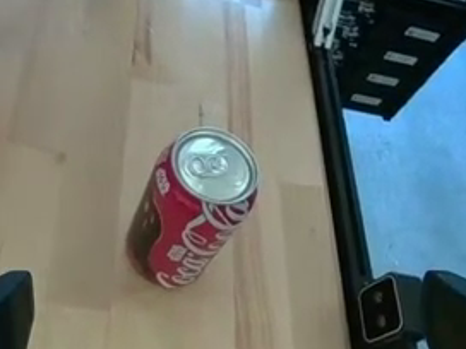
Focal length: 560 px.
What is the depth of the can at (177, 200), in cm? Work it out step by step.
Real size ~ 6.2 cm
Opposite edges: (146, 185), (235, 229)
Size in the image = sqrt((235 - 146)**2 + (229 - 185)**2) = 99 px
Distance from the camera = focal length * real size / size in the image = 560 * 6.2 / 99 = 35.1 cm
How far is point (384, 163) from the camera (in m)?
1.718
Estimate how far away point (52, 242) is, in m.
0.415
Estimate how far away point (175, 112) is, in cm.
51.1
